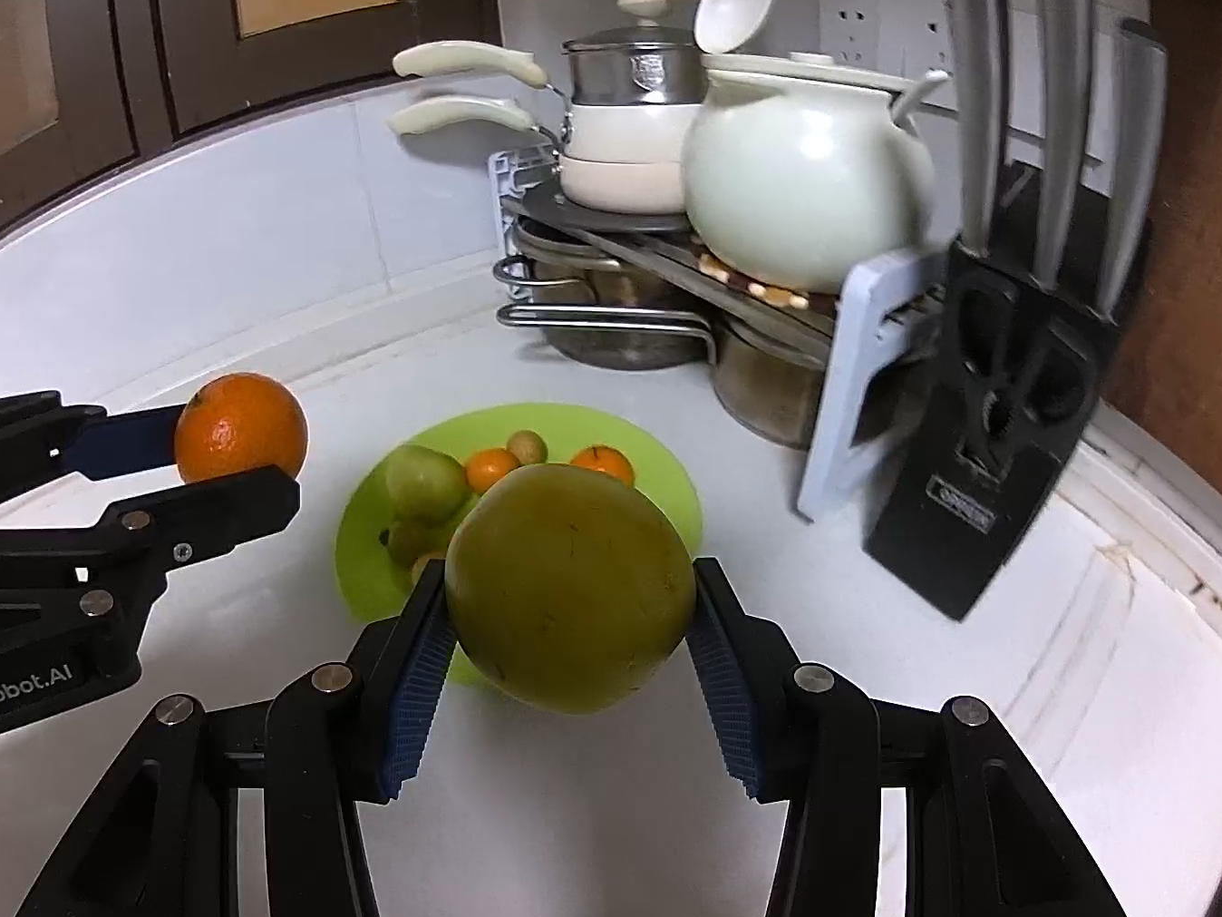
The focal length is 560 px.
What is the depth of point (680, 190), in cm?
37.8
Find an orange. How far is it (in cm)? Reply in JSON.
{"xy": [243, 420], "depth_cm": 12.7}
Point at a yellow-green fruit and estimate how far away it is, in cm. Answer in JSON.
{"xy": [570, 580], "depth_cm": 8.8}
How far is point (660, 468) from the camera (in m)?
0.350
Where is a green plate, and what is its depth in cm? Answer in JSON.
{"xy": [373, 588], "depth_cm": 29.1}
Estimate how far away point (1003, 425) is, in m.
0.201
